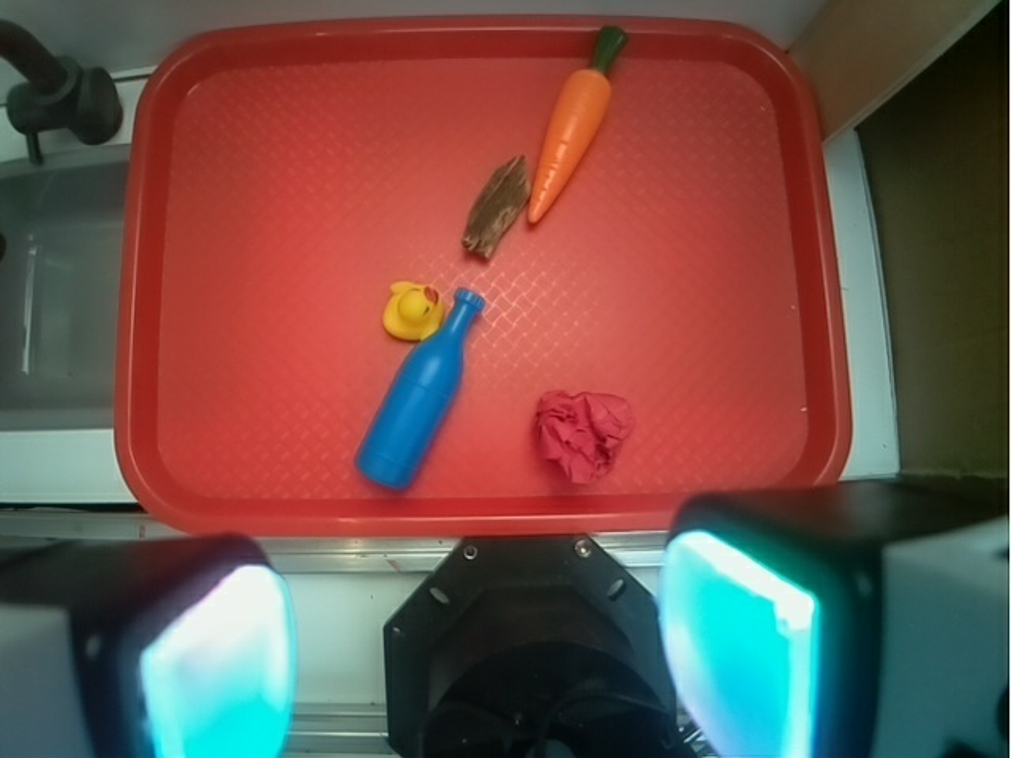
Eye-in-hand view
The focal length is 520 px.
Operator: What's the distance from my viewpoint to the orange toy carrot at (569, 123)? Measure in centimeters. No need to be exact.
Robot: Approx. 29 centimeters
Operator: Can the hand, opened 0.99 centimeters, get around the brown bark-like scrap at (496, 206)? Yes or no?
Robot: No
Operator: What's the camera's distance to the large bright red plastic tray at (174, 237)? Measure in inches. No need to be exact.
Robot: Approx. 12 inches
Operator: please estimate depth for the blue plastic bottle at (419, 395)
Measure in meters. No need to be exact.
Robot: Approx. 0.27 meters
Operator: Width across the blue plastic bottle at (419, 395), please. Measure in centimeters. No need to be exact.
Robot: Approx. 3 centimeters
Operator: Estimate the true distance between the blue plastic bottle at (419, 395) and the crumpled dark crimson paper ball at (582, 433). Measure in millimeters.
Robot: Approx. 83 millimeters
